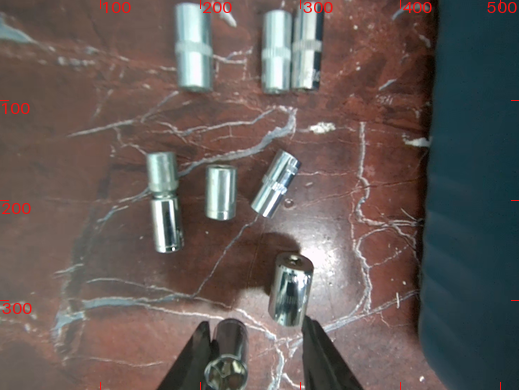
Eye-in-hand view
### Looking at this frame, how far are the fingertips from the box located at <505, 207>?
It's 9.2 cm.

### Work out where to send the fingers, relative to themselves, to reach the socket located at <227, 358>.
1.1 cm to the left, 0.0 cm down and 1.0 cm back to reach the socket located at <227, 358>.

